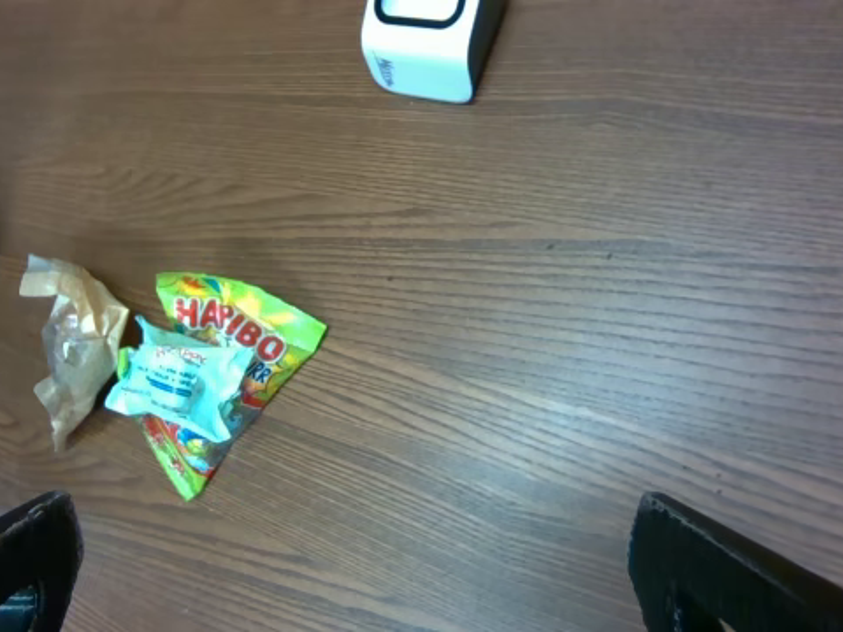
how far is the packet at 178,374 off the gripper centerline, left or right, in cm? -> Left 12.9 centimeters.
Forward distance along the gripper's pointing direction, fingertips to the packet at 178,374, in cm? -> 28.8 centimeters.
